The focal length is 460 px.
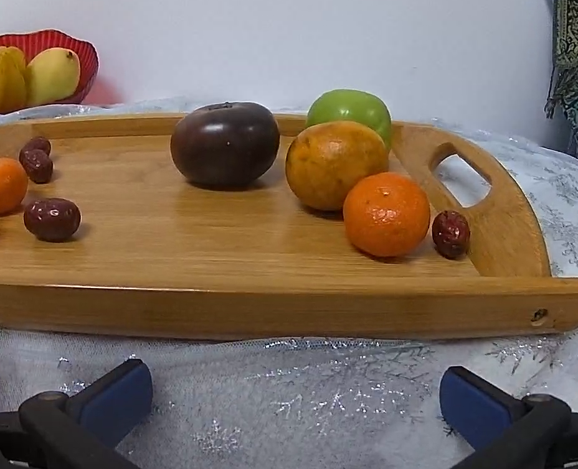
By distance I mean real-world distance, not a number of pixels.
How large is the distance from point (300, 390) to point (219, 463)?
1.52 inches

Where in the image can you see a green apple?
[353, 112]

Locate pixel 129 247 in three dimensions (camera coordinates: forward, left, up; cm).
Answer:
(21.1, 7.5, -0.5)

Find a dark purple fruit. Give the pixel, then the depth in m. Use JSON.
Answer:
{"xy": [225, 145], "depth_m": 0.255}

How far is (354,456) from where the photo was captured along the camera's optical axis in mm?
129

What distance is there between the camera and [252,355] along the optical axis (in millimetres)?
160

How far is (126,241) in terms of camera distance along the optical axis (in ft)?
0.71

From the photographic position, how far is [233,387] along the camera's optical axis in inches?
5.88

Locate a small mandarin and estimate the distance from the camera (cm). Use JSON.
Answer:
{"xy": [385, 214], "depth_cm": 19.6}

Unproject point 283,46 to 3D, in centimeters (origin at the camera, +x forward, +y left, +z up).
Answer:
(66.5, 1.0, 28.6)

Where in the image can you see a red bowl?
(82, 51)

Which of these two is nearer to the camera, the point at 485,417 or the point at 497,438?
the point at 497,438

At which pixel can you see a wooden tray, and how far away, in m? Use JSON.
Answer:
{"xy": [191, 297], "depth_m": 0.153}

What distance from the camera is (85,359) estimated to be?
6.07 inches

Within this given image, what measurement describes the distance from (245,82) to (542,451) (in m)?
0.69

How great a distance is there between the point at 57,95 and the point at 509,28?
2.196 feet

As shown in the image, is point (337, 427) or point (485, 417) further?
point (337, 427)

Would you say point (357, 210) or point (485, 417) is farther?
point (357, 210)

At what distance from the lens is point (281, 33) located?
657 mm

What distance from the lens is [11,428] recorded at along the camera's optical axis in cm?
7.4

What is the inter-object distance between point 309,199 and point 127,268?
9.6cm

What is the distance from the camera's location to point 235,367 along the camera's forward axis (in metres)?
0.16
